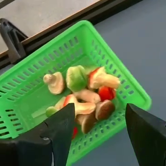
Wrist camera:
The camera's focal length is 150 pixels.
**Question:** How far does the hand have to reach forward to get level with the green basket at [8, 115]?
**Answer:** 67 mm.

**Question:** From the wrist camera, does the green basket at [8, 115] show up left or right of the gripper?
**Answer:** Left.

